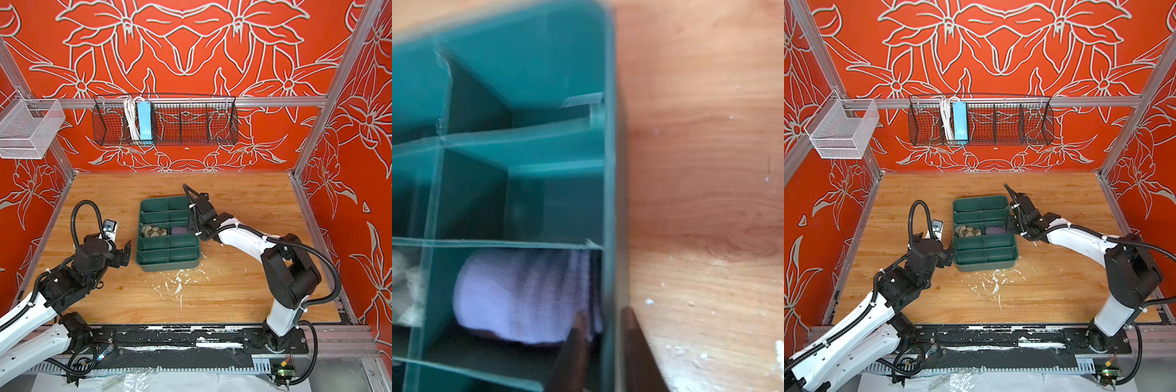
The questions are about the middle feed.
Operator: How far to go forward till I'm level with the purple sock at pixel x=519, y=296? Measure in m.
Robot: 0.027 m.
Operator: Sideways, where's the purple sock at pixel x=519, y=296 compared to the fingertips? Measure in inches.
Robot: Left by 1.8 in.
